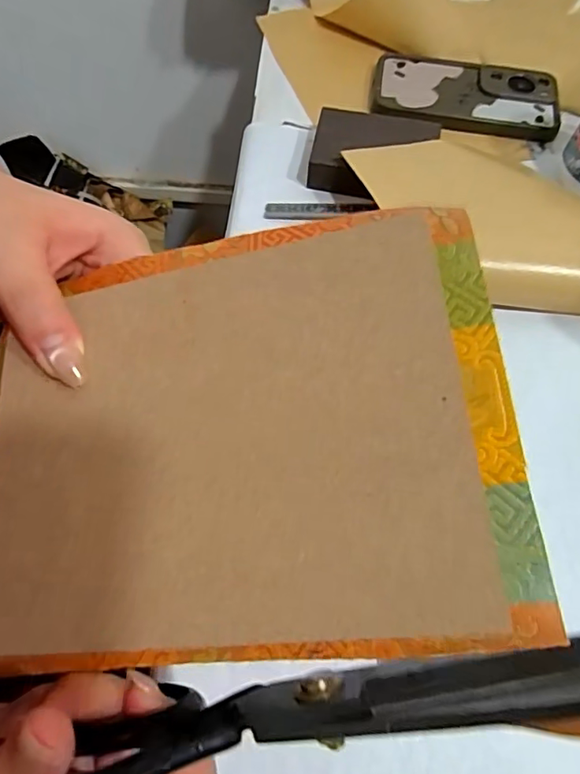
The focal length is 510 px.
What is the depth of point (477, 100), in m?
0.45
